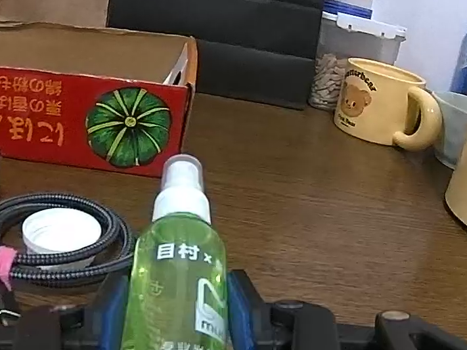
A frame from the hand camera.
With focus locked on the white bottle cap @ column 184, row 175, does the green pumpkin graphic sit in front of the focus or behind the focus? Behind the focus
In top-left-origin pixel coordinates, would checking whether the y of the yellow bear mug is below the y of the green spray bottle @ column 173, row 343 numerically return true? Yes
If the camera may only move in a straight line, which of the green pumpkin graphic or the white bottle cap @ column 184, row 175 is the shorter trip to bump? The white bottle cap
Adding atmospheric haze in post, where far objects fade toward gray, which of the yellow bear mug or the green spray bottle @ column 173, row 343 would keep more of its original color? The green spray bottle
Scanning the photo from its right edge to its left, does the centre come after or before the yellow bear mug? After
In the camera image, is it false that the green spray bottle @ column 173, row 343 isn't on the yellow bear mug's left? Yes
